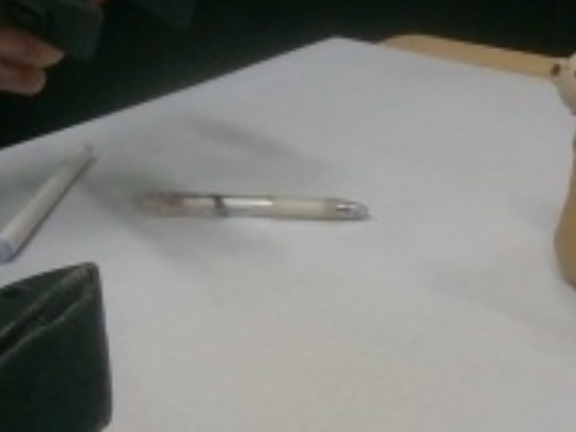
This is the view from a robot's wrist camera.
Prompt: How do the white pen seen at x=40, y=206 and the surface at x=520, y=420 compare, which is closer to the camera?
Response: The surface at x=520, y=420.

